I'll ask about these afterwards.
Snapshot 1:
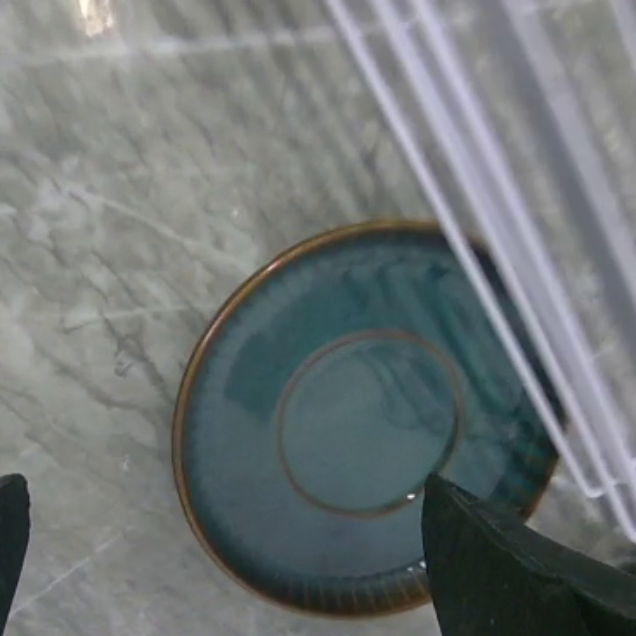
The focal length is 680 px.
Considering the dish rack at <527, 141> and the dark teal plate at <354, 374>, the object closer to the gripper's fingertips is the dark teal plate.
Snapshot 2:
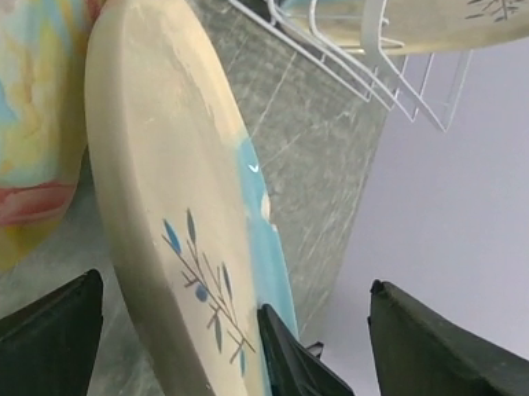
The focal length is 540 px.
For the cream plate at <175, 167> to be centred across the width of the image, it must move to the right.
